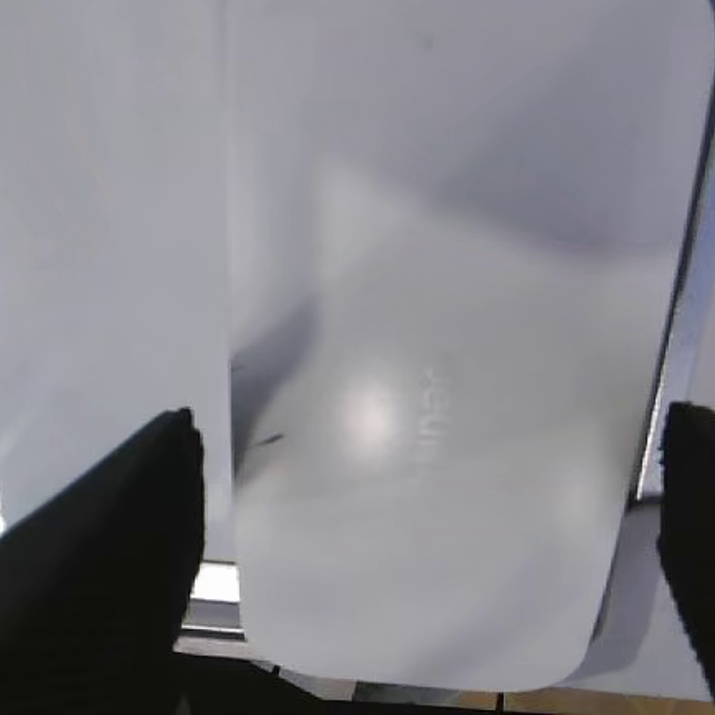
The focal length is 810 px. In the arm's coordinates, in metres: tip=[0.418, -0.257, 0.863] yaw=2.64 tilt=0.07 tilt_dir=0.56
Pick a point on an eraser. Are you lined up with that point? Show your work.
Eraser: at (458, 303)
Going straight down, the gripper lands at: (429, 458)
Gap right in the image ≈ 0.004 m
Gap up in the image ≈ 0.026 m
Image right, in the arm's axes = (cos(yaw), sin(yaw)) = (cos(2.64), sin(2.64)) = (-0.877, 0.481)
Image up, in the arm's axes = (-sin(yaw), cos(yaw)) = (-0.481, -0.877)
Move = gap right × image right + gap up × image up = 0.004 × (-0.877, 0.481) + 0.026 × (-0.481, -0.877) = (-0.016, -0.021) m
Target = tip + move = (0.418, -0.257) + (-0.016, -0.021) = (0.402, -0.278) m
Distance to move = √((-0.016)² + (-0.021)²) = 0.026 m
Lined up (within 0.02 m)? 0.026 ≥ 0.02, so no
